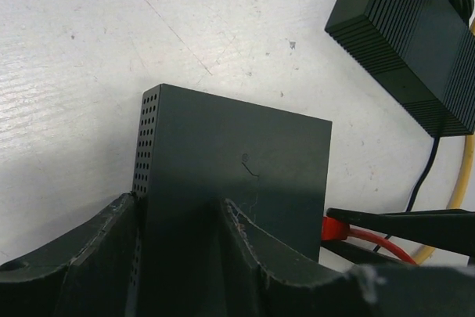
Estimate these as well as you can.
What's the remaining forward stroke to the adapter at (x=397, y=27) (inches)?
around 4.5 in

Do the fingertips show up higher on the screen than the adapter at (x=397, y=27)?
no

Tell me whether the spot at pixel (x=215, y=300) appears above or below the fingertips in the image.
below

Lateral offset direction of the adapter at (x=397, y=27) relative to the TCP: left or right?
right

